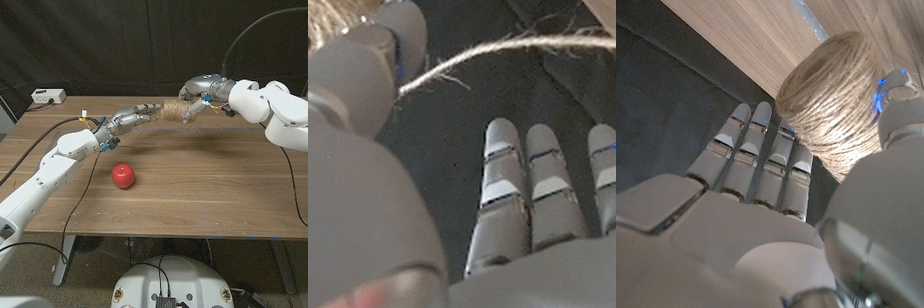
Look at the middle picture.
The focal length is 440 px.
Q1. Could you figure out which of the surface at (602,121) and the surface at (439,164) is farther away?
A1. That's the surface at (439,164).

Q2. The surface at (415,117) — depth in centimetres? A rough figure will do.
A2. I'd say 76 cm.

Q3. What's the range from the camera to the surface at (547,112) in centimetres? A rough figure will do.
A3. Depth: 62 cm.

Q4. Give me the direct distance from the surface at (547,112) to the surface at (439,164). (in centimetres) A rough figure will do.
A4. That's roughly 18 cm.

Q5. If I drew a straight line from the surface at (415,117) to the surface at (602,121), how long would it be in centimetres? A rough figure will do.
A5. roughly 33 cm

